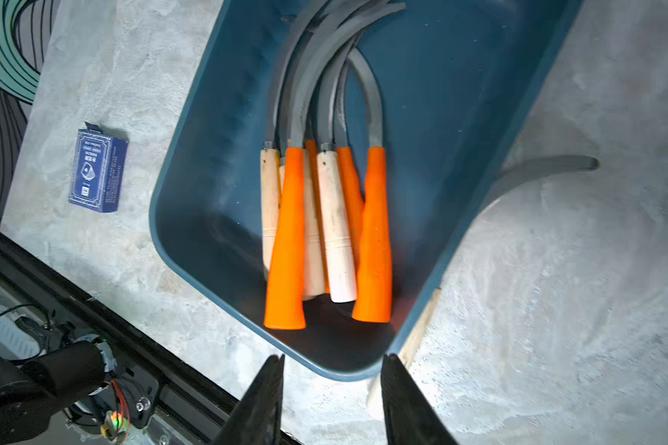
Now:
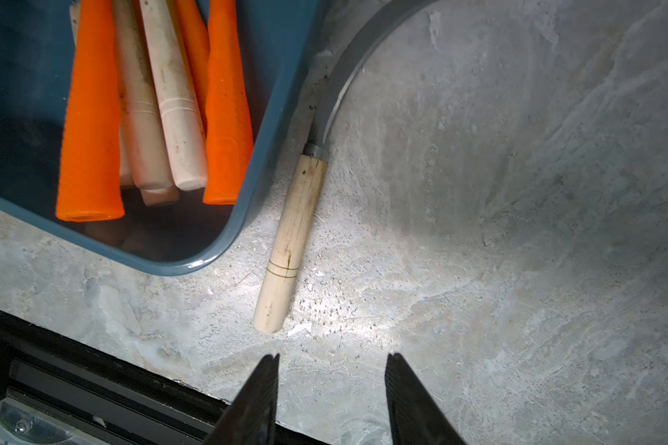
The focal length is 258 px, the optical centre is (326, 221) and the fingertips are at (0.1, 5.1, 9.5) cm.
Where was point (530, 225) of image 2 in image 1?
[626, 373]
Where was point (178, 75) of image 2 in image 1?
[343, 219]
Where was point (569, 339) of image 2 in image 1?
out of view
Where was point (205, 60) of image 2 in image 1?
[359, 207]
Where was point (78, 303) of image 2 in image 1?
[220, 353]
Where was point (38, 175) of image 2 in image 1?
[219, 264]
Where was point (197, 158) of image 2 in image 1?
[351, 284]
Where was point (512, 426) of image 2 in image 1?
out of view
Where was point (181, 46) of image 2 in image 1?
[343, 195]
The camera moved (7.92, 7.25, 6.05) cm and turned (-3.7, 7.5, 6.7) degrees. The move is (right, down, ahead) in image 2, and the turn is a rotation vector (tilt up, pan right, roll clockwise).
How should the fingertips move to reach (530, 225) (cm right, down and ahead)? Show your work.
Match in image 1: (626, 373)
Lens distortion: small, but non-square pixels can throw off triangulation
Estimated depth ≈ 19.0 cm
Right of the camera = (x - centre x) * depth / focal length = (530 - 326) * 19.0 / 258 = 15.0 cm
Down from the camera = (y - centre y) * depth / focal length = (225 - 221) * 19.0 / 258 = 0.3 cm
From the fingertips = (right, down, depth) - fingertips = (15.0, 0.3, 19.0) - (0.1, 5.1, 9.5) = (14.9, -4.8, 9.5) cm
Between the fingers? no
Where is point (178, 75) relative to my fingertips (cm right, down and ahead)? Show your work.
Match in image 1: (343, 219)
Lens distortion: small
With the camera's turn undone = (343, 219) rotated by (3.7, -7.5, -6.7) degrees = (308, 202)
Shift in x = 308 - 178 = 130 px
Pixels from centre = 308 - 326 = -18 px
Depth = (focal length * move right - pixels from centre * move ahead) / shift = (258 * 7.92 - (-18) * 6.05) / 130 = (2043.36 - (-108.9)) / 130 = 2152.26 / 130 = 16.6 cm
Right of the camera ≈ -9.6 cm
Down from the camera ≈ -8.9 cm
From the fingertips = (right, down, depth) - fingertips = (-9.6, -8.9, 16.6) - (0.1, 5.1, 9.5) = (-9.7, -14.0, 7.1) cm
Between the fingers? no
